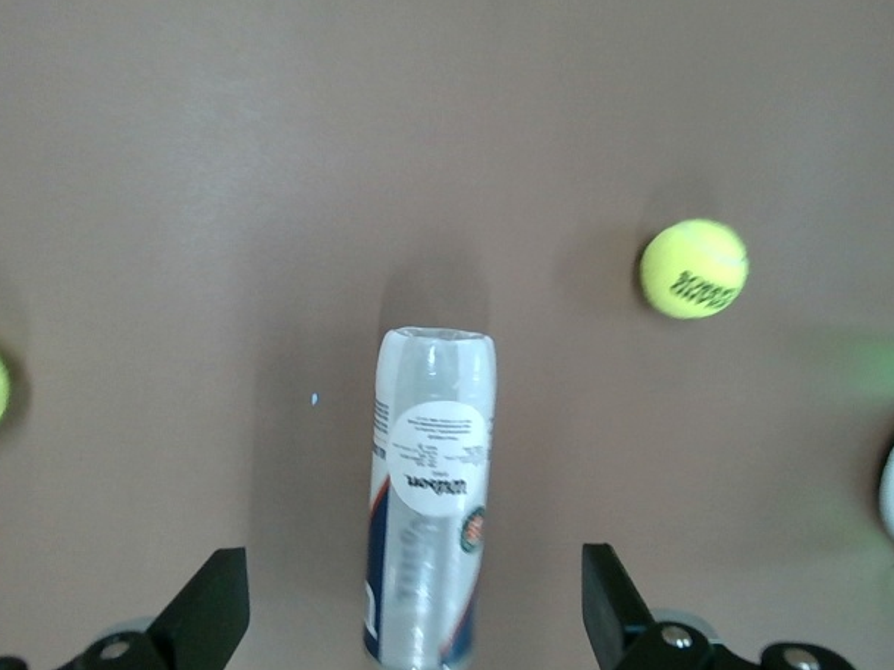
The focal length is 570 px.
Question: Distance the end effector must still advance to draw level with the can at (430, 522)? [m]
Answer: 0.168 m

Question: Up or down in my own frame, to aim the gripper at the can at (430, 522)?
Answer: down

